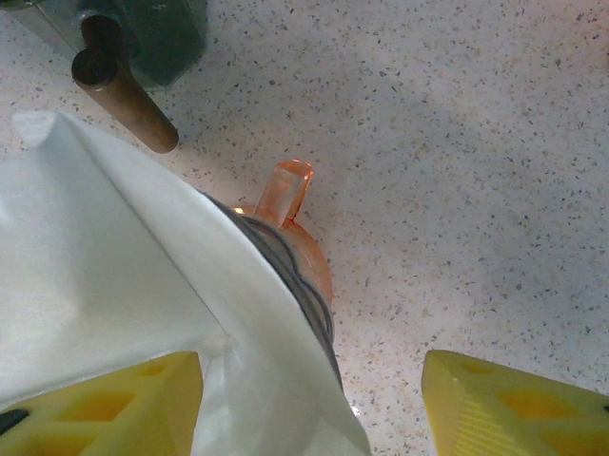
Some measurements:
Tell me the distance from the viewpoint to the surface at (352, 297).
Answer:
Roughly 237 mm.
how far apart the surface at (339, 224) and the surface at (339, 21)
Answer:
Roughly 131 mm.
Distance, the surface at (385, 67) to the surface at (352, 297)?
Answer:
Straight line: 148 mm.
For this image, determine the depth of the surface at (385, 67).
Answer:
The surface at (385, 67) sits about 237 mm away.
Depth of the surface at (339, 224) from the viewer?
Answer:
The camera is 237 mm from the surface at (339, 224).
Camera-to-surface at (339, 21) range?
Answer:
Looks like 238 mm.
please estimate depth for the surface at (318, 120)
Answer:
Around 238 mm.
